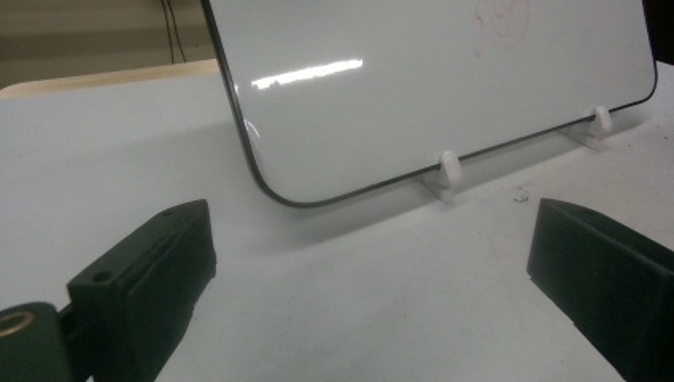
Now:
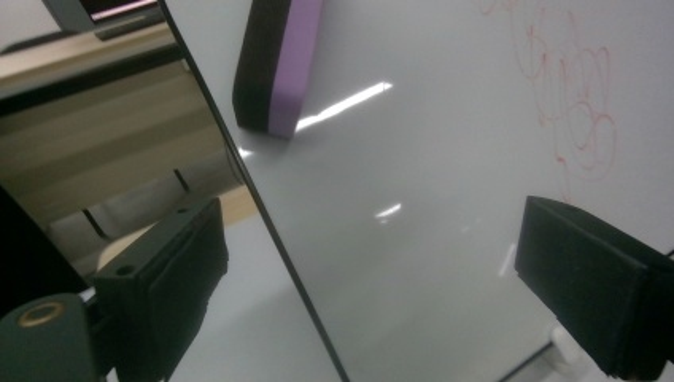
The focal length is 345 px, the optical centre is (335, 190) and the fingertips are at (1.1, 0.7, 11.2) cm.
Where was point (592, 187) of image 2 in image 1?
[501, 51]
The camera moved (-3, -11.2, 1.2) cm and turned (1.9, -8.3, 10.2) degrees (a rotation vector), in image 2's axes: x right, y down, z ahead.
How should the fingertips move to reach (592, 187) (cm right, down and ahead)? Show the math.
Same point in image 1: (501, 51)
Lens distortion: small
Corrected for the turn = (501, 51) rotated by (-1.9, 8.3, -10.2) degrees = (535, 20)
Disparity in y = 20 - 187 = -167 px
Pixels from centre = 20 - 190 = -170 px
Depth = (focal length * move down - pixels from centre * move ahead) / disparity = (345 * (-11.2) - (-170) * 1.2) / (-167) = (-3864 - (-204)) / (-167) = -3660 / (-167) = 21.9 cm
Right of the camera: about 16.5 cm
Down from the camera: about -0.2 cm
Offset = (right, down, depth) - fingertips = (16.5, -0.2, 21.9) - (1.1, 0.7, 11.2) = (15.4, -0.9, 10.7) cm
Between the fingers? no
